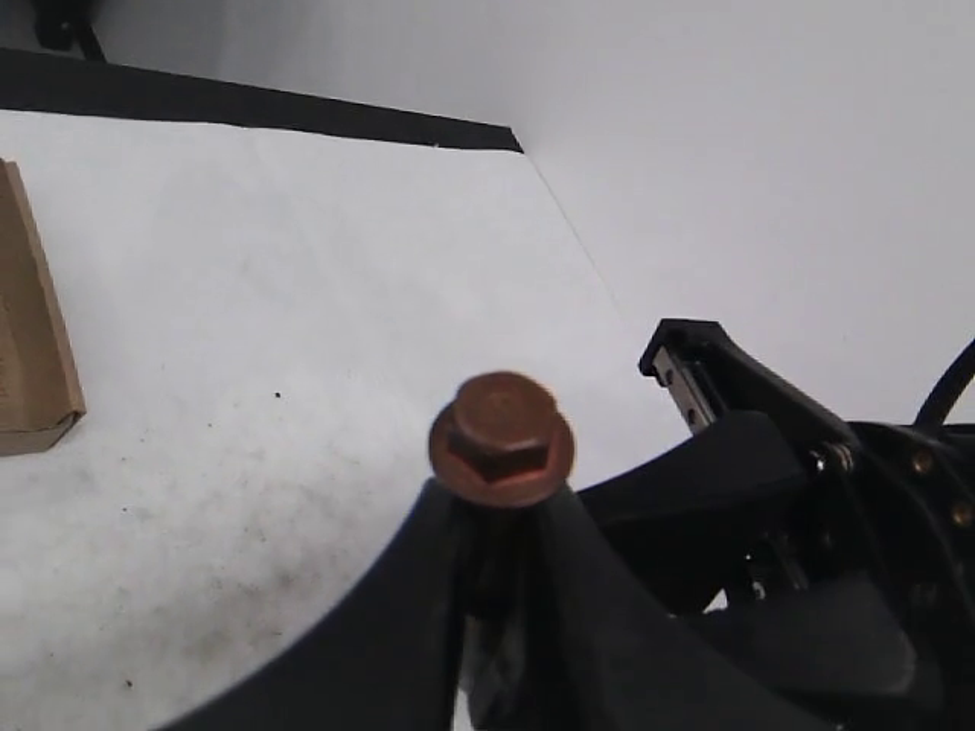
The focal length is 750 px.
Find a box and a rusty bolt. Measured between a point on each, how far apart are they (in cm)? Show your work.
Box: pixel (41, 402), depth: about 36.8 cm
Rusty bolt: pixel (503, 448), depth: about 9.0 cm
Gap across the image: about 21.9 cm
Depth gap = 36.8 - 9.0 = 27.8 cm
Straight-line distance = sqrt(gap across the image^2 + depth gap^2) = sqrt(21.9^2 + 27.8^2) = 35.4 cm
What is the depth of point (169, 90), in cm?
55.3
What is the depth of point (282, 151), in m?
0.598
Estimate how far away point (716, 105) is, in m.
0.727
